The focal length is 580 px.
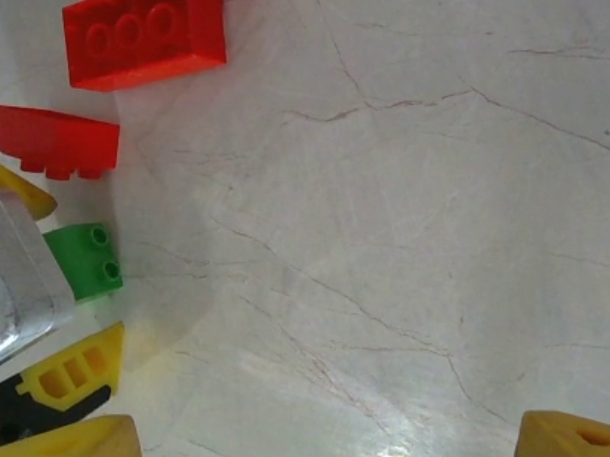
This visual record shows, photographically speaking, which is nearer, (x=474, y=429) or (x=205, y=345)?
(x=474, y=429)

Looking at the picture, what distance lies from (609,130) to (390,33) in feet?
0.245

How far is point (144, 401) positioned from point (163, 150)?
112mm

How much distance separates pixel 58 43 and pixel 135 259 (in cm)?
10.6

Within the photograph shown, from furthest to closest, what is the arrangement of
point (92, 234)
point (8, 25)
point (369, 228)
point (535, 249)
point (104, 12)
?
point (8, 25), point (92, 234), point (104, 12), point (369, 228), point (535, 249)

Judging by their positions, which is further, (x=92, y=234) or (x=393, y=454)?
(x=92, y=234)

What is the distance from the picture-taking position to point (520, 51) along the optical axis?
17.3 centimetres

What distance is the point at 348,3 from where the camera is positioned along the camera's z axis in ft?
0.647

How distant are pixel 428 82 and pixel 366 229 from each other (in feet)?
0.175

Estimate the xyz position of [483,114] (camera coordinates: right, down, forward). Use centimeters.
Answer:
(5.6, -3.5, 17.9)

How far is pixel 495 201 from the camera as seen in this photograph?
7.10 inches

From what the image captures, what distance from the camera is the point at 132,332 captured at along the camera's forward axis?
0.851 feet

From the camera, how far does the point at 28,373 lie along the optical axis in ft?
0.658

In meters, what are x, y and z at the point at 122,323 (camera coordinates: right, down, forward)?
(-0.082, 0.042, 0.262)

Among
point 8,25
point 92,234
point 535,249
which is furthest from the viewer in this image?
point 8,25

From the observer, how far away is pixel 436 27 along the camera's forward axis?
18.4cm

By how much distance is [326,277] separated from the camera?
211 millimetres

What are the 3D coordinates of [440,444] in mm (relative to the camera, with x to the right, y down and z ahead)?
(46, 73, 196)

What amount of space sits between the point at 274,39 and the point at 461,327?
0.398ft

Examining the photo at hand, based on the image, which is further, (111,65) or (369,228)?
(111,65)

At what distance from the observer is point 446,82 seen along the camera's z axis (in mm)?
184

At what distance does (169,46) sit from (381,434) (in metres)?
0.159

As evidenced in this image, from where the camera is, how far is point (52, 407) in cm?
20.3
